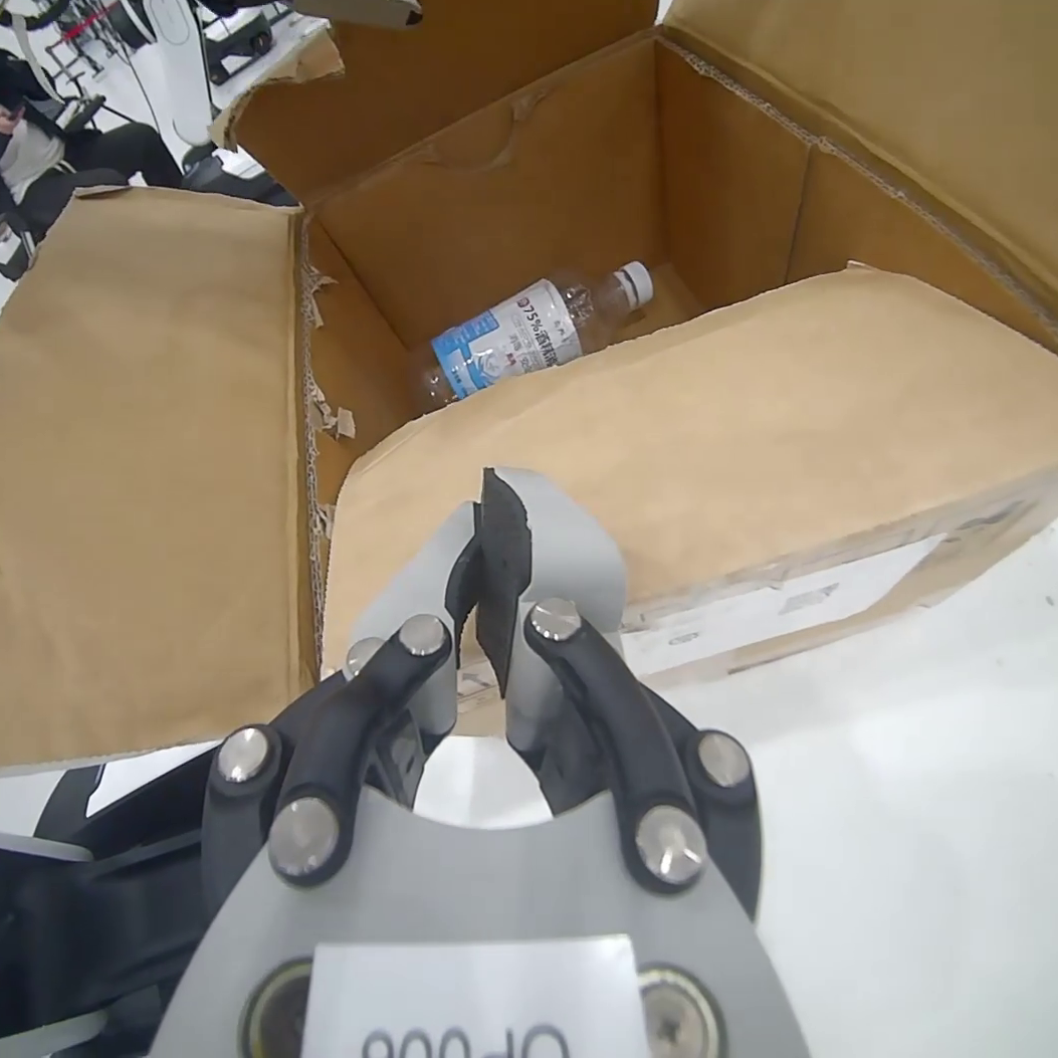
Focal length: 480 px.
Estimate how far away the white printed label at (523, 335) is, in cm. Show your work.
True size ≈ 9.2 cm
Endpoints: (445, 375), (568, 314)
Apparent size = √((568 − 445)² + (375 − 314)²) = 137 px
Depth = focal length × true size ÷ apparent size = 480 × 9.2 ÷ 137 = 32.2 cm
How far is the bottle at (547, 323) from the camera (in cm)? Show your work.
True size ≈ 17.4 cm
Endpoints: (418, 372), (652, 284)
Apparent size = √((652 − 418)² + (372 − 284)²) = 250 px
Depth = focal length × true size ÷ apparent size = 480 × 17.4 ÷ 250 = 33.4 cm
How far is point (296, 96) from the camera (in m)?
0.22
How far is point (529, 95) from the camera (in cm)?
23.2
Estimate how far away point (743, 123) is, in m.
0.20
